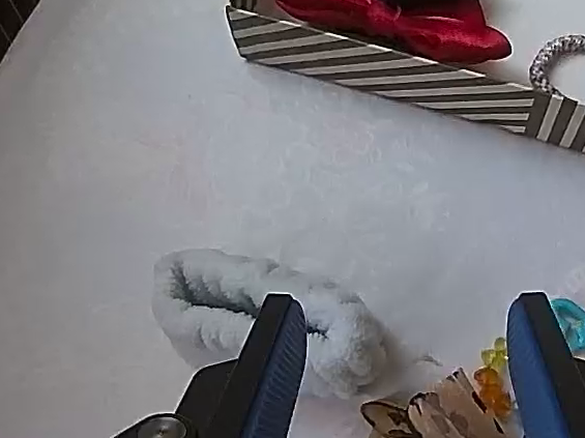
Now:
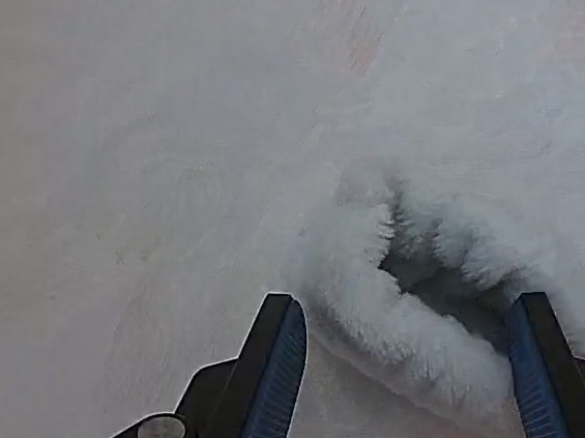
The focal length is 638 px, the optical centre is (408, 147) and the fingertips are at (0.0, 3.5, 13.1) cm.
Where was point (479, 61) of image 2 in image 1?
[272, 184]
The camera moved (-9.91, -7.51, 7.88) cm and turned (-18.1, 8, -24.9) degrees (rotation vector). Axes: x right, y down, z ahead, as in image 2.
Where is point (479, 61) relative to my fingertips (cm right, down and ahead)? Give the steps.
In image 1: (272, 184)
Lens distortion: small
Without the rotation = (272, 184) rotated by (18.1, -8, 24.9) degrees = (211, -106)
Shift in x = 211 - 479 = -268 px
Pixels from centre = 211 - 408 = -197 px
Depth = (focal length * move right - pixels from centre * move ahead) / shift = (638 * (-9.91) - (-197) * 7.88) / (-268) = (-6322.58 - (-1552.36)) / (-268) = -4770.22 / (-268) = 17.8 cm
Right of the camera = (x - centre x) * depth / focal length = (479 - 408) * 17.8 / 638 = 2.0 cm
Down from the camera = (y - centre y) * depth / focal length = (61 - 147) * 17.8 / 638 = -2.4 cm
From the fingertips = (right, down, depth) - fingertips = (2.0, -2.4, 17.8) - (0.0, 3.5, 13.1) = (2.0, -5.9, 4.7) cm
If I closed now, would that point be between the fingertips? no
